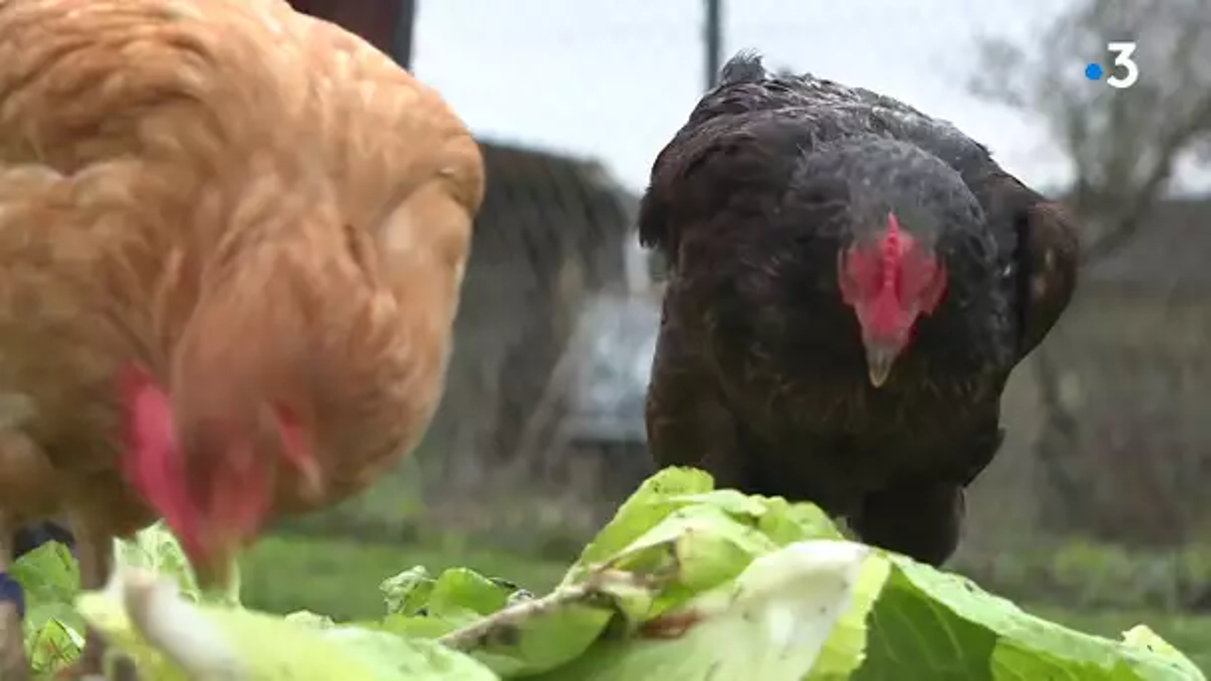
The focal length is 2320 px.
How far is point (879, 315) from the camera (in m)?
0.992
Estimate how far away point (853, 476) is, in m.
1.074
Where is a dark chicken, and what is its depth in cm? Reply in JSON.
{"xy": [843, 301], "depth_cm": 101.4}
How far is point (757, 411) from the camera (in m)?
1.047
